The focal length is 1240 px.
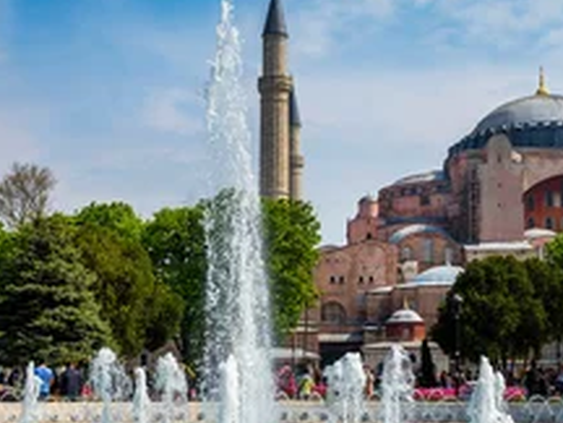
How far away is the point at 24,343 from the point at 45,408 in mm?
5868

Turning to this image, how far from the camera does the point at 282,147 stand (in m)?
57.7

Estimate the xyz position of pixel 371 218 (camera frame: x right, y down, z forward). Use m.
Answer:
(5.51, 0.38, 75.82)

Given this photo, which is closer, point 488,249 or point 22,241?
point 22,241

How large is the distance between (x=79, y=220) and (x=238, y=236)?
23.8 m

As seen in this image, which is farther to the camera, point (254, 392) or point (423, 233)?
point (423, 233)

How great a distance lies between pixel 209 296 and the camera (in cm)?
4079

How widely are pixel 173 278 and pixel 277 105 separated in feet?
55.5

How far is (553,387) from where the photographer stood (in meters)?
33.4

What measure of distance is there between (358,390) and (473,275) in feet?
62.1

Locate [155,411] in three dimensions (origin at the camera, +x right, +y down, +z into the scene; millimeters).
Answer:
(-2544, 4011, 25423)

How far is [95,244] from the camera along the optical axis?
1368 inches

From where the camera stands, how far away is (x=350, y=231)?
76.7m

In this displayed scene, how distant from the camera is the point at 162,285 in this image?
129ft

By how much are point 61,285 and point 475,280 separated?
12793mm

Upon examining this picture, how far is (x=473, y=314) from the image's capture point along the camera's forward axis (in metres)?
35.9

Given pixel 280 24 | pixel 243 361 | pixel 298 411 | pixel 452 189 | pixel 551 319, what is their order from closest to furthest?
1. pixel 243 361
2. pixel 298 411
3. pixel 551 319
4. pixel 280 24
5. pixel 452 189

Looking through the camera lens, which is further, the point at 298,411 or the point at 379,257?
the point at 379,257

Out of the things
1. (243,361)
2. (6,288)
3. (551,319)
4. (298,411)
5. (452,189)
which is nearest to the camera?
(243,361)

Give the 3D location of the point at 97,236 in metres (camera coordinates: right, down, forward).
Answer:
(-5.21, 0.69, 35.47)

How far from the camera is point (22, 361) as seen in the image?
99.8 feet

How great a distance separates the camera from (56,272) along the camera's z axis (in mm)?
30244

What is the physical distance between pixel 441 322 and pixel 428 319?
19.3 m
